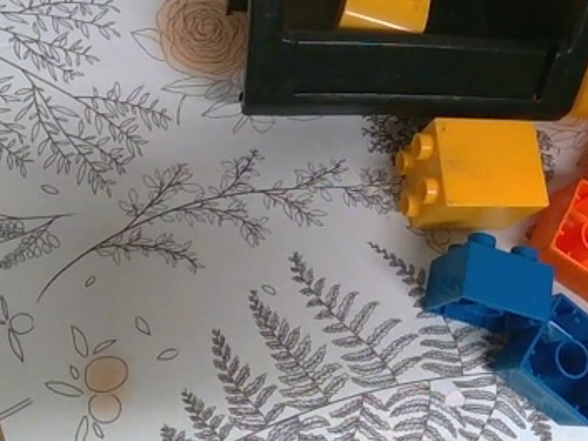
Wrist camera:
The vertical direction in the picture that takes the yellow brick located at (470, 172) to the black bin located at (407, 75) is up.
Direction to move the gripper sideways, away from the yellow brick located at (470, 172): left.
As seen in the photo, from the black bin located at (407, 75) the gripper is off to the left.
